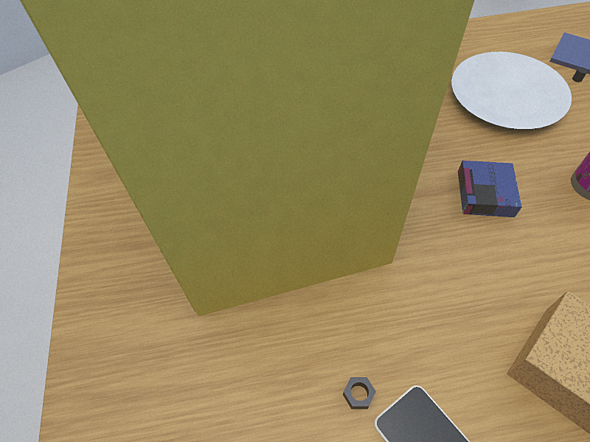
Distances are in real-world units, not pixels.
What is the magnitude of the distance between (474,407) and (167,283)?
41.2 cm

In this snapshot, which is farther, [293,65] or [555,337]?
[555,337]

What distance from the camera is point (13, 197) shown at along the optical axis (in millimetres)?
1777

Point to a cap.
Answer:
(580, 74)

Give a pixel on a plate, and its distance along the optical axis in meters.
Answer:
(511, 90), 0.803 meters

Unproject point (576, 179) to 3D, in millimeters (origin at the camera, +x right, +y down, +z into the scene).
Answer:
(420, -62, 678)

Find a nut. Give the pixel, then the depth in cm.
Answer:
(363,384), 52.6 cm

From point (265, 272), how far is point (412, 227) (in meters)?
0.239

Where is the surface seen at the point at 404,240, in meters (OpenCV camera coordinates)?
(0.156, 0.028, 0.646)

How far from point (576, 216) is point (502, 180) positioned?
11.7 cm

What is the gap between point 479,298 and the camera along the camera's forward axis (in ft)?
1.948

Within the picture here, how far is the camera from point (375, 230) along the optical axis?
0.537 meters

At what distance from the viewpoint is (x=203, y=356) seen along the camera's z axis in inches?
22.17

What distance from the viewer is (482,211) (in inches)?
25.79

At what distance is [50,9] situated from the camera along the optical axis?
0.785ft

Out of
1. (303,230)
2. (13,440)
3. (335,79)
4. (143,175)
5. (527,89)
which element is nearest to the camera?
(335,79)

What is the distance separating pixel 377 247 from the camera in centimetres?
57.5

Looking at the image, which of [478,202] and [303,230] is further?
[478,202]

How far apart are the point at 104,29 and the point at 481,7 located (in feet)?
8.478

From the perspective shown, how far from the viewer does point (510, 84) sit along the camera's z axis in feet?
2.663

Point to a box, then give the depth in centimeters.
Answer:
[489, 188], 65.6 centimeters
